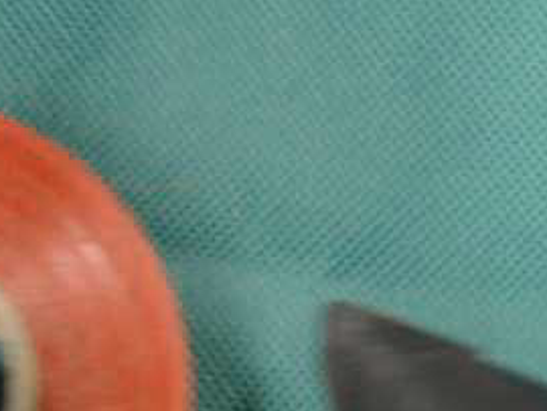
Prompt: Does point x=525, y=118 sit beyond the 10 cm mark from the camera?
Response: Yes

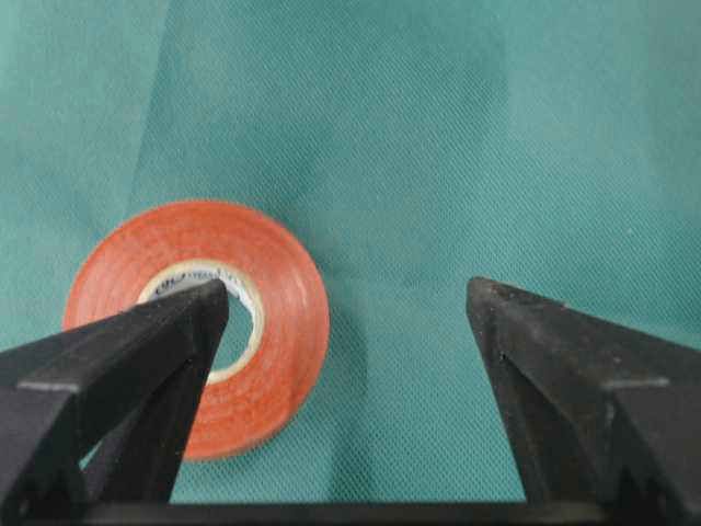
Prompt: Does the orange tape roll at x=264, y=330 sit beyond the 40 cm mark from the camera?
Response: No

